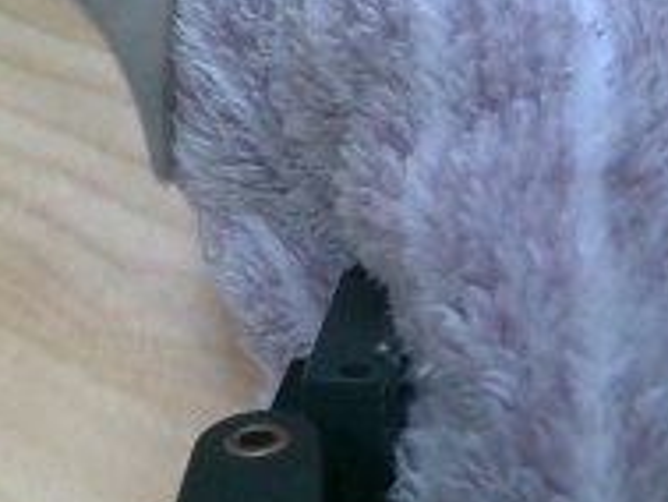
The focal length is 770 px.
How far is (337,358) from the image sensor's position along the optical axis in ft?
0.246

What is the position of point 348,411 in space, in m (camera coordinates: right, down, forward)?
(0.002, 0.015, 0.071)

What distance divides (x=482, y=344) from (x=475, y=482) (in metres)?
0.013

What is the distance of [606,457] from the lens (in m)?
0.066

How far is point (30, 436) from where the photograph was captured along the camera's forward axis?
12.3cm

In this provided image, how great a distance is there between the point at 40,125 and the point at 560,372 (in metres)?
0.115

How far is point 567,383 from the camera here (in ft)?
0.225

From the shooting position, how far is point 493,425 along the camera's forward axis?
70mm

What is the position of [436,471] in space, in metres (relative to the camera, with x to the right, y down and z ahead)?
(0.010, 0.021, 0.070)

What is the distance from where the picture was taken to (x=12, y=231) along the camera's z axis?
0.140 m

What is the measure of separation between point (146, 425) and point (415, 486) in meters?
0.064

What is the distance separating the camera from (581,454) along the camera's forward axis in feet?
0.218

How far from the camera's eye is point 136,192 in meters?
0.144

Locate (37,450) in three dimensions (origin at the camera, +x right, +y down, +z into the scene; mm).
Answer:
(-44, 30, 122)

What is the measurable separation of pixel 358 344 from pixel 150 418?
59 millimetres

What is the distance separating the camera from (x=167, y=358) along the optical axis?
0.128m

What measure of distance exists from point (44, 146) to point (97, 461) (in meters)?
0.060
